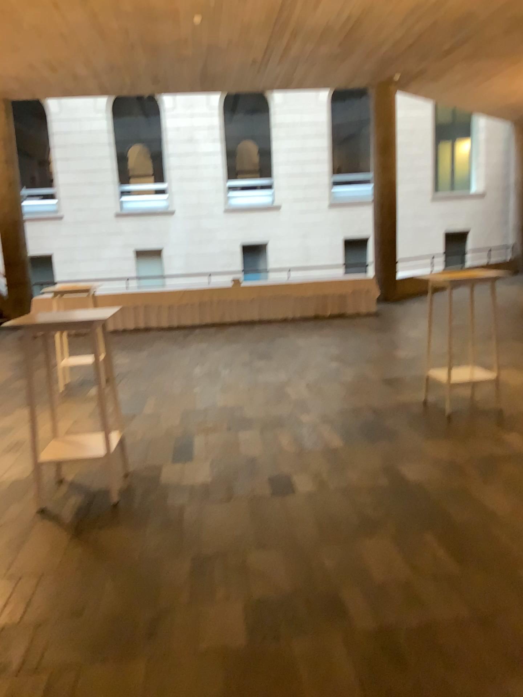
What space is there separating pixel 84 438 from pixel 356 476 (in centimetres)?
187

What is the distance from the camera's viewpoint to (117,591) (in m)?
2.72

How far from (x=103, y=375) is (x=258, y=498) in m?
1.27

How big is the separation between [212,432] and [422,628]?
9.27 ft

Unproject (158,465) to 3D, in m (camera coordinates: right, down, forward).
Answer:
(-0.76, 0.92, 4.27)

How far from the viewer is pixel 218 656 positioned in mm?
2244

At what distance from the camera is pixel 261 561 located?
291 cm

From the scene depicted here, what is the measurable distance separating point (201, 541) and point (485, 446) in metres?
2.34

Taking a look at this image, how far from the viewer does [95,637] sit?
2.40 meters

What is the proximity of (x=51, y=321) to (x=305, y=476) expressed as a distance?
1.94m

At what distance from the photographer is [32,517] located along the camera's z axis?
11.7ft

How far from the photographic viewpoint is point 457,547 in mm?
2965

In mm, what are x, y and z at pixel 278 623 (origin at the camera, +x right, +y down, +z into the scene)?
(73, 1183, 2420)

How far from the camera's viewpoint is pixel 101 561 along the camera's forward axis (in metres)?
3.00

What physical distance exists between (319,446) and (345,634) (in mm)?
2201

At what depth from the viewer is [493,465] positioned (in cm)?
397

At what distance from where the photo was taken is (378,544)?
3.01 m

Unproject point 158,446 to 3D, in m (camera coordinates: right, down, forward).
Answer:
(-0.83, 0.85, 4.67)
